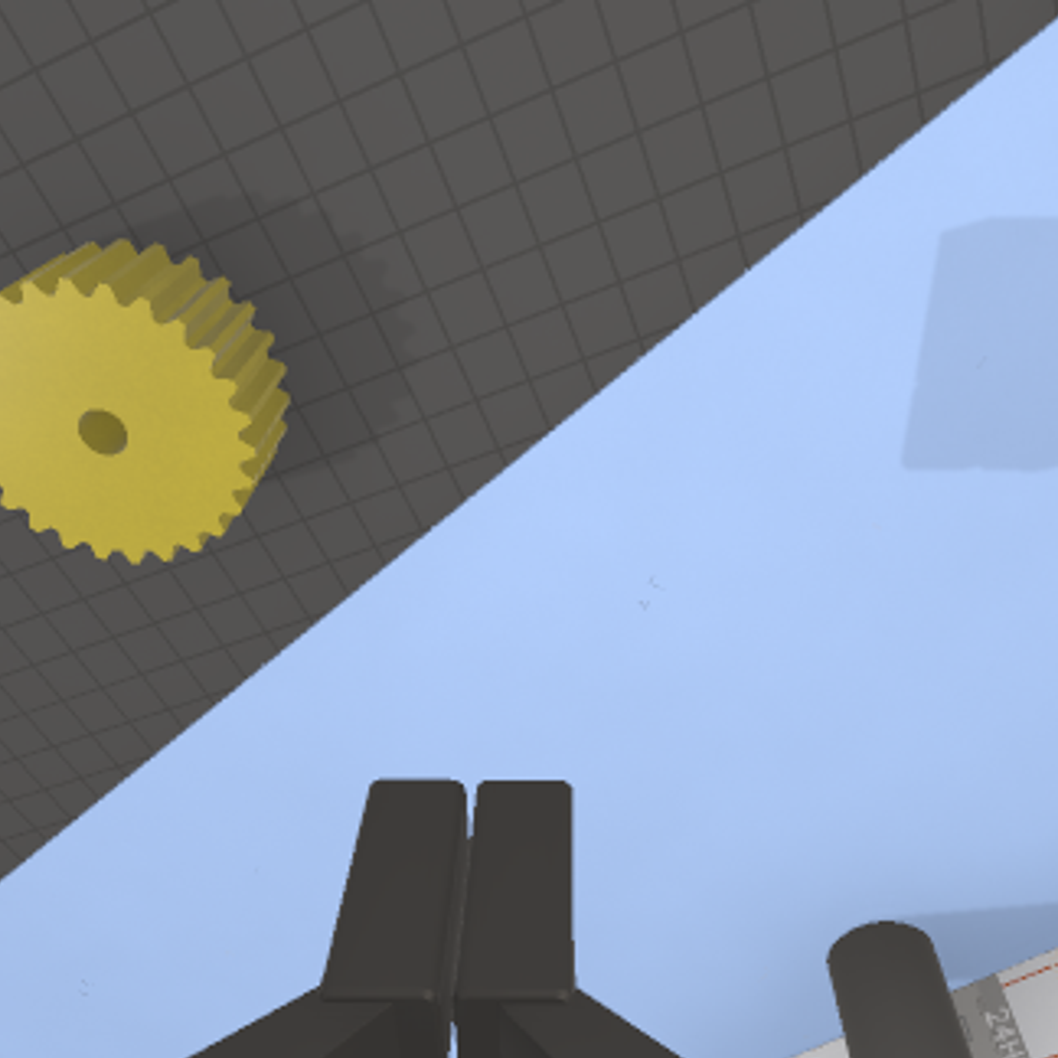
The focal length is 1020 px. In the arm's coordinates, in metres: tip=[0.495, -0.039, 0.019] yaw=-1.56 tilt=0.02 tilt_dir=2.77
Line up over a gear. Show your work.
Gear: at (128, 370)
Where the gripper would land: (509, 533)
Error right in the picture ~ -0.046 m
Error up in the picture ~ 0.033 m
Picture right, in the arm's axes = (cos(yaw), sin(yaw)) = (cos(-1.56), sin(-1.56)) = (0.011, -1.000)
Picture up, in the arm's axes = (-sin(yaw), cos(yaw)) = (1.000, 0.011)
Move = error right * picture right + error up * picture up = -0.046 * (0.011, -1.000) + 0.033 * (1.000, 0.011) = (0.032, 0.046) m
Target = tip + move = (0.495, -0.039) + (0.032, 0.046) = (0.527, 0.007) m
Distance to move = sqrt(0.032**2 + 0.046**2) = 0.056 m
Lined up to begin with (within 0.02 m)? 0.056 >= 0.02, so no
